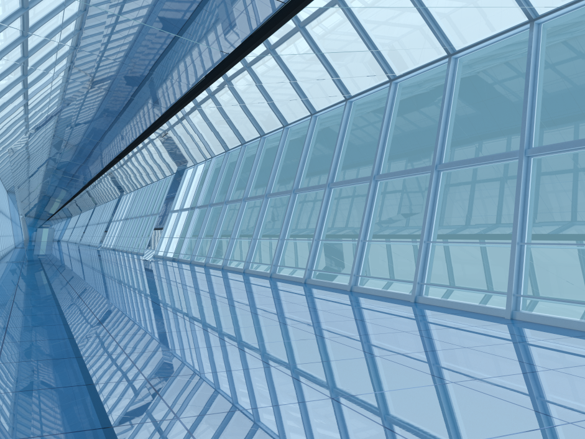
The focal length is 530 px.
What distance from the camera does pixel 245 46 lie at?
7491 mm

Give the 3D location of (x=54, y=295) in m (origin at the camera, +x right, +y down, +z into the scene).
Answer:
(-4.14, 1.25, 9.89)

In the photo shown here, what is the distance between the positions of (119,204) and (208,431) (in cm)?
4055

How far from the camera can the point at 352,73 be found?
10199mm

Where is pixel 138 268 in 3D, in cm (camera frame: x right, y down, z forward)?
(-500, 149, 1830)

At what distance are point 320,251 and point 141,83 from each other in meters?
28.7

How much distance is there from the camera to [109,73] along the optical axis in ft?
30.5

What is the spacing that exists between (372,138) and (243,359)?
3995 cm

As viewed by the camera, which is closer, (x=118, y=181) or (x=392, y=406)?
(x=392, y=406)

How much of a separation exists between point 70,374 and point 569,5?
8065 millimetres

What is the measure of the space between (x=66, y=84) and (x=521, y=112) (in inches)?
1989

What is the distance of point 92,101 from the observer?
1148 cm

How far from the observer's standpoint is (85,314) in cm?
759

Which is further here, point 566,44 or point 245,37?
point 566,44

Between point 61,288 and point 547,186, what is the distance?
50.7 metres

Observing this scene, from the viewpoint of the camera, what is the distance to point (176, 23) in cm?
667

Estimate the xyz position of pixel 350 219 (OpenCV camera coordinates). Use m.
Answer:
(4.21, -0.07, 40.09)

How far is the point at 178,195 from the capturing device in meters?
24.4

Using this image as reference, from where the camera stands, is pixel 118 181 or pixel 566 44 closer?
pixel 118 181

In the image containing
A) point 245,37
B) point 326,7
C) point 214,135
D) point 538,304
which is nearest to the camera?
point 326,7

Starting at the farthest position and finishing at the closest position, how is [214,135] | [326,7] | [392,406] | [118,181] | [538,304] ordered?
[538,304], [118,181], [214,135], [326,7], [392,406]

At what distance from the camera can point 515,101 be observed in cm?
5208

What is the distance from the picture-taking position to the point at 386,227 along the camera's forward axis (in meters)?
42.7
